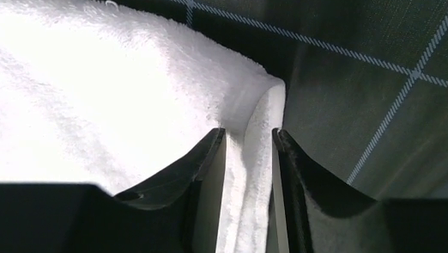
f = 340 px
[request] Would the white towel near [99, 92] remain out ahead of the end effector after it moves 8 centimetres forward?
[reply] no
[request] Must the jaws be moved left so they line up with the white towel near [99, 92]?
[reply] yes
